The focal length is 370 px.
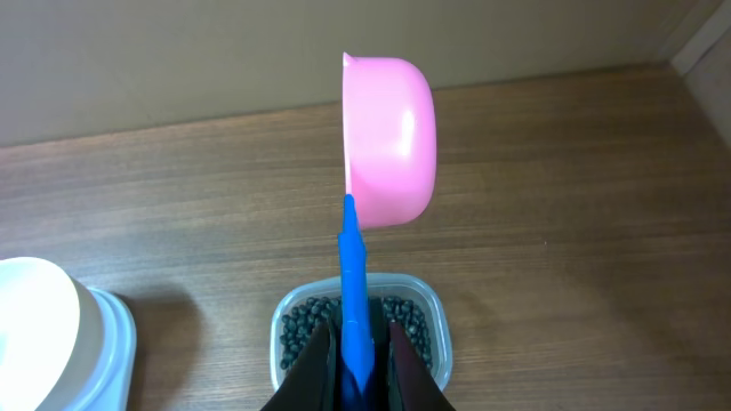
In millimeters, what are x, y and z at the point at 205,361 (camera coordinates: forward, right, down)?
(402, -171, 171)

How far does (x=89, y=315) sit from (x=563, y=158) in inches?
22.18

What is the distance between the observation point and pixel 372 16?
43.8cm

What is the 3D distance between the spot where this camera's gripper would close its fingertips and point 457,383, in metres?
0.328

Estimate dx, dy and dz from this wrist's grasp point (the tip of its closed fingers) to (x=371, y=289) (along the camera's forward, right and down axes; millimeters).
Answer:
(268, 10, 48)

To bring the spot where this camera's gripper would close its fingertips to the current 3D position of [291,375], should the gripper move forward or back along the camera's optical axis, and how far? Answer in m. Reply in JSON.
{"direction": "back", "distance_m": 0.028}

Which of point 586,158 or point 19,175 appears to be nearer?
point 586,158

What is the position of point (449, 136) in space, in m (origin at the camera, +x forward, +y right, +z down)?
(0.509, 0.121, -0.094)

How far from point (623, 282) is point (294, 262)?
1.219 ft

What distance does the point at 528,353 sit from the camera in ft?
1.246

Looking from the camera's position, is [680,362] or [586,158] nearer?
[680,362]

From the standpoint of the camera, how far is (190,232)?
47.4cm

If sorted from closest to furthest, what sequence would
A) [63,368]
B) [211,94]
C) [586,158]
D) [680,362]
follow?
[63,368], [680,362], [586,158], [211,94]

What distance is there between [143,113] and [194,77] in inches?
4.55

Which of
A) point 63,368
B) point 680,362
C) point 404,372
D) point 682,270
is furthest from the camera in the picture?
point 682,270

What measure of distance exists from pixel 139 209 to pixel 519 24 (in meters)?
0.551

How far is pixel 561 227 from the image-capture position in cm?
43.7

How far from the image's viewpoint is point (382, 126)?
0.419 ft

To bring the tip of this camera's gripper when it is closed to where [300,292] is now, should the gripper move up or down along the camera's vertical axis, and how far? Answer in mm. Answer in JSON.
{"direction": "down", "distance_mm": 49}

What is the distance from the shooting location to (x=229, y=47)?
45.5 cm

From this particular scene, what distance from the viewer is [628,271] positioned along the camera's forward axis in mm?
409

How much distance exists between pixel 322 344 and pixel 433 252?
37.1 centimetres

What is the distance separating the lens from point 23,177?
537 mm

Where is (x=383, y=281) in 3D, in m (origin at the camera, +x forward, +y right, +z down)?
(0.355, 0.021, 0.073)

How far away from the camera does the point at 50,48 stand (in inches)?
17.11

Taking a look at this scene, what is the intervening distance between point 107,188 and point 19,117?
6.51 inches

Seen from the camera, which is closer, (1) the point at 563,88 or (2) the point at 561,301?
(2) the point at 561,301
